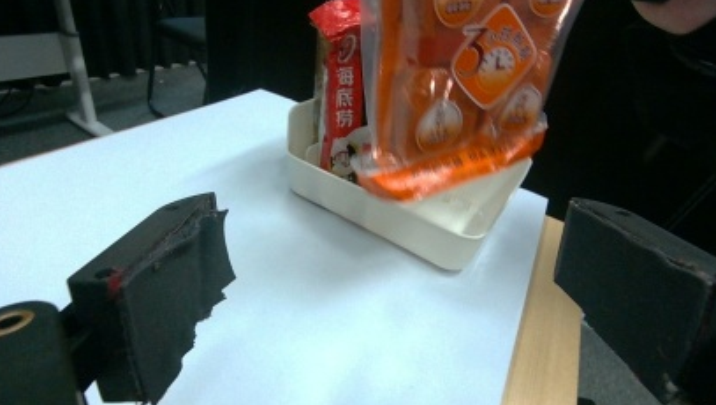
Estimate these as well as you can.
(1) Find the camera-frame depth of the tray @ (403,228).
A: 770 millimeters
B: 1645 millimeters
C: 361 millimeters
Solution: C
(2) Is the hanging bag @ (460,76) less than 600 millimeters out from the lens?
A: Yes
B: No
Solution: A
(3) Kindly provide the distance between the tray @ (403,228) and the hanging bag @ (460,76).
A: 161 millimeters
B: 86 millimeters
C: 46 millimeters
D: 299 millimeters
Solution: A
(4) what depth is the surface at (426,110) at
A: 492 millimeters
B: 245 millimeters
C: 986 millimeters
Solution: B
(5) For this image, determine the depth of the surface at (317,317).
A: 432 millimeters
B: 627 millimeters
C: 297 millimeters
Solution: C
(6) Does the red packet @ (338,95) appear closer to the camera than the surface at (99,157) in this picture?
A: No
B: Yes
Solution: B
